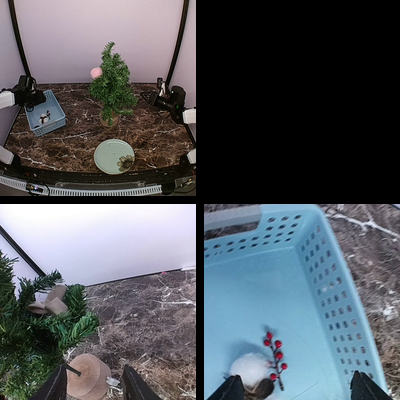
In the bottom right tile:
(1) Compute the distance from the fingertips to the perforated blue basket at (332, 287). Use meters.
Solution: Approximately 0.131 meters.
